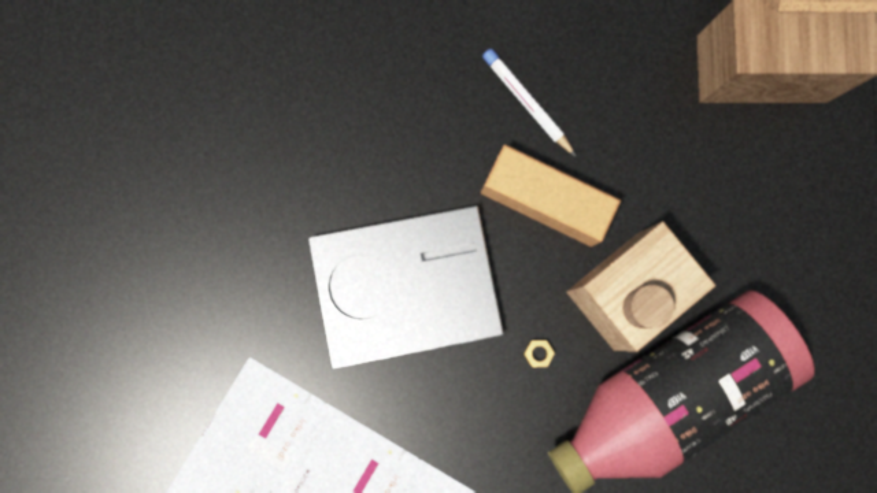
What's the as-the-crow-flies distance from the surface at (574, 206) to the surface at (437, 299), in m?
0.102
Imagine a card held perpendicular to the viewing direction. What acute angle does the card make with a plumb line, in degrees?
84
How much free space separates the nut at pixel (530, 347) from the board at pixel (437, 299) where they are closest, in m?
0.019
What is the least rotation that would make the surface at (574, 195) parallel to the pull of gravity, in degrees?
90
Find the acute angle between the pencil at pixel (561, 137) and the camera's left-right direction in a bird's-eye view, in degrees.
50
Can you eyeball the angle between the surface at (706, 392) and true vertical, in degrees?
87
